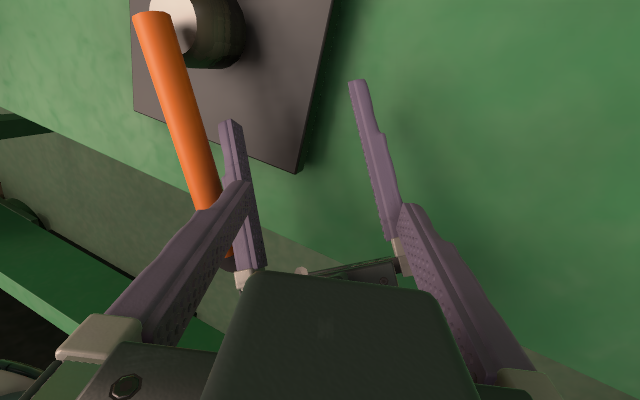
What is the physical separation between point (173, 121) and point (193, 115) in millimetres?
13

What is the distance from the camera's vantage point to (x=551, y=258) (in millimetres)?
224

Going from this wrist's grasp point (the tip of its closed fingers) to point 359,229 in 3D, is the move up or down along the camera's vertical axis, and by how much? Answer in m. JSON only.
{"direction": "down", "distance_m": 0.023}

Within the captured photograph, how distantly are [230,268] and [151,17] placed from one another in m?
0.171

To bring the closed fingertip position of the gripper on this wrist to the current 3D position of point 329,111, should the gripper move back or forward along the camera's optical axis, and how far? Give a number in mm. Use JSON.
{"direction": "forward", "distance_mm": 81}

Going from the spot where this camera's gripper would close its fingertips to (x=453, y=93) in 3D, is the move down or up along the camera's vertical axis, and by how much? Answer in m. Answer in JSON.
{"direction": "up", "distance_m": 0.076}

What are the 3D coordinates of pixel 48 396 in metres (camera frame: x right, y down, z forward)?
(-0.050, 0.036, 0.056)

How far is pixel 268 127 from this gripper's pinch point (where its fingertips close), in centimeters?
11.0

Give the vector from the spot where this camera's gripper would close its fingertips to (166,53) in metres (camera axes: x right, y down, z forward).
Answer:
(-0.095, -0.091, 0.015)

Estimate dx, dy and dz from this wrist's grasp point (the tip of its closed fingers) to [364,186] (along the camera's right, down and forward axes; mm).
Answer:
(35, -15, 92)

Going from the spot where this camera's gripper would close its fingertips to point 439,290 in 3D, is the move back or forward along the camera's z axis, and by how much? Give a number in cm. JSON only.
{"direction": "back", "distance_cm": 6.3}

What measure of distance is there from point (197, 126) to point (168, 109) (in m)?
0.019

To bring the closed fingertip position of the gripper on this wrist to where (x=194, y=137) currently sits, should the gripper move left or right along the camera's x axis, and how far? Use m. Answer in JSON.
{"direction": "left", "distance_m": 0.084}

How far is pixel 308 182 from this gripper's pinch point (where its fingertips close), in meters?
0.113

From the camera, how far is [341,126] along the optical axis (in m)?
0.250

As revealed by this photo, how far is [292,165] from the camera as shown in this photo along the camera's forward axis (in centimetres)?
25.2

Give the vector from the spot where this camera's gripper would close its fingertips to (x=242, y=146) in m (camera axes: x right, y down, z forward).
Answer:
(-0.056, -0.040, 0.041)

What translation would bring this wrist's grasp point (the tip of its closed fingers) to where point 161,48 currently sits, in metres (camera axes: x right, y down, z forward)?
(-0.097, -0.093, 0.014)

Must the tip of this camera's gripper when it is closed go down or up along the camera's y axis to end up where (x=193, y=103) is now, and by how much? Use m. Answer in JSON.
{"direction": "up", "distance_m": 0.065}

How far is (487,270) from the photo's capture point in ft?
0.805
